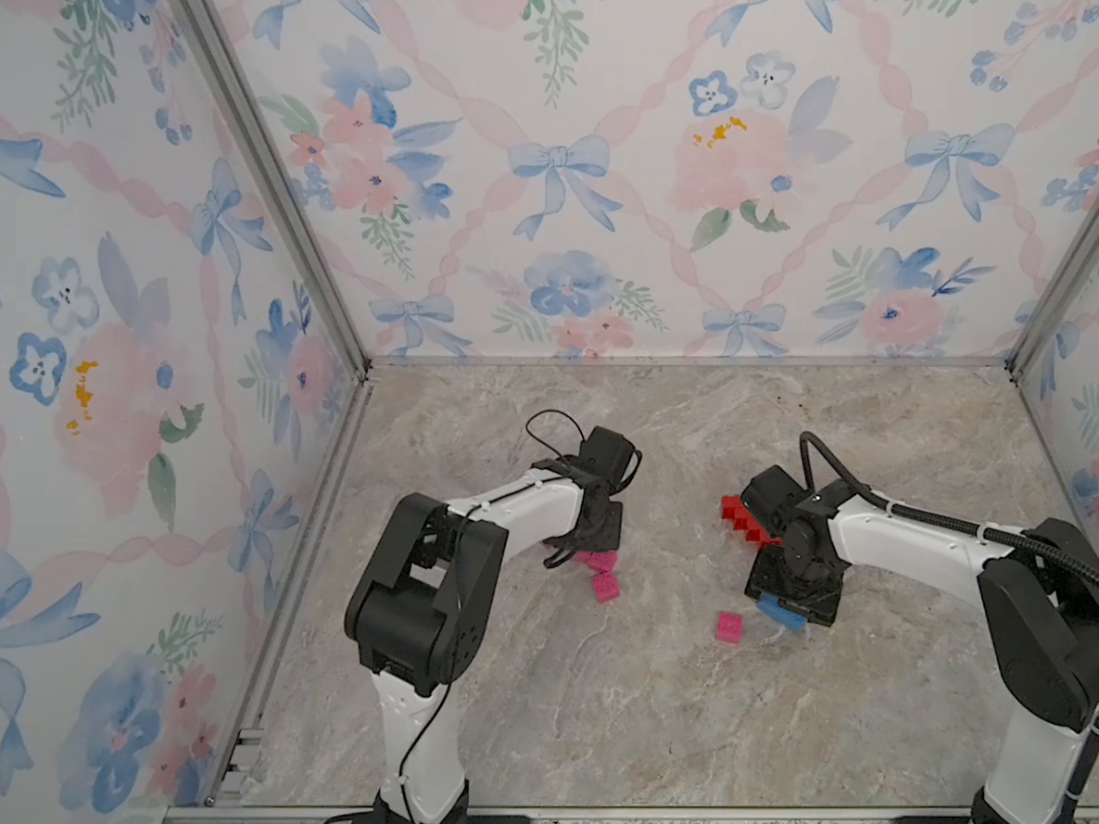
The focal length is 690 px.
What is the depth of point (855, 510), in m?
0.666
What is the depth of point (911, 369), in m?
1.229
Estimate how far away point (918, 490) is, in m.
1.066
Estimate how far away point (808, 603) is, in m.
0.837
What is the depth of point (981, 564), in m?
0.529
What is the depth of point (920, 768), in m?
0.820
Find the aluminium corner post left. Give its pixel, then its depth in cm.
(346, 329), 118.3 cm
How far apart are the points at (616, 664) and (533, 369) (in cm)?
55.0
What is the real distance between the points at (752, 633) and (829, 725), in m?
0.144
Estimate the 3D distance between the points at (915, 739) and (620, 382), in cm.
69.8
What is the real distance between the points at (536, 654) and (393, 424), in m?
0.477
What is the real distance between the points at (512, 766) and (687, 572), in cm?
33.2
